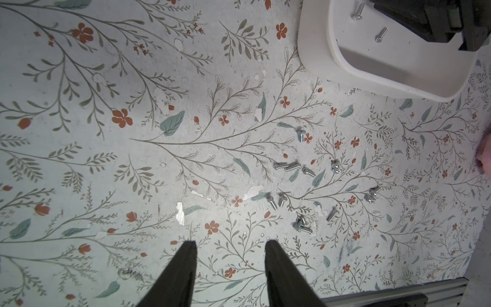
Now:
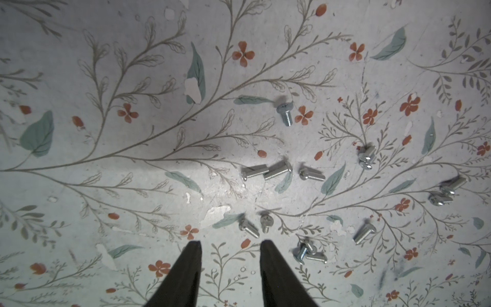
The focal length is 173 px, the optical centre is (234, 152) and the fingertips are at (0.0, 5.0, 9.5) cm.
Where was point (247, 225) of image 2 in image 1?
[271, 201]
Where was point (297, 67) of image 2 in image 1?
[307, 113]
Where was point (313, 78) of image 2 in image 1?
[314, 120]
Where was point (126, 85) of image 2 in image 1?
[227, 105]
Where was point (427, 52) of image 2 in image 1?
[362, 117]
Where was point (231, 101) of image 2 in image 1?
[275, 124]
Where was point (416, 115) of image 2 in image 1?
[358, 148]
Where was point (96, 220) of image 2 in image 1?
[183, 184]
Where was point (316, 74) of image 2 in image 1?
[315, 118]
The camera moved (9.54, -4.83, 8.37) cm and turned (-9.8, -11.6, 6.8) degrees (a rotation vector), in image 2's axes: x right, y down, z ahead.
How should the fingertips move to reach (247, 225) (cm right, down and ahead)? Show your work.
Match in image 1: (271, 201)
Lens distortion: small
With the camera's turn undone = (271, 201) rotated by (9.8, 11.6, -6.8) degrees = (312, 165)
Parallax in x = 312 - 247 = 65 px
Pixels from centre = 312 - 234 = 78 px
Depth = (focal length · move right - pixels from centre · move ahead) / parallax = (173 · 9.54 - 78 · 8.37) / 65 = (1650.42 - 652.86) / 65 = 997.56 / 65 = 15.3 cm
Right of the camera ≈ 1.1 cm
Down from the camera ≈ 6.0 cm
From the fingertips = (right, down, depth) - fingertips = (1.1, 6.0, 15.3) - (0.0, 5.0, 9.5) = (1.1, 1.0, 5.8) cm
Is that point where the fingertips would close? no
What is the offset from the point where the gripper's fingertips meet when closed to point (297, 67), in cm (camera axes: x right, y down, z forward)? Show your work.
Match in image 1: (307, 113)
Lens distortion: small
With the camera's turn undone = (307, 113) rotated by (9.8, 11.6, -6.8) degrees = (351, 61)
Parallax in x = 351 - 297 = 54 px
Pixels from centre = 351 - 234 = 117 px
Depth = (focal length · move right - pixels from centre · move ahead) / parallax = (173 · 9.54 - 117 · 8.37) / 54 = (1650.42 - 979.29) / 54 = 671.13 / 54 = 12.4 cm
Right of the camera ≈ 4.5 cm
Down from the camera ≈ -5.8 cm
From the fingertips = (right, down, depth) - fingertips = (4.5, -5.8, 12.4) - (0.0, 5.0, 9.5) = (4.5, -10.8, 2.9) cm
Is that point where the fingertips would close? no
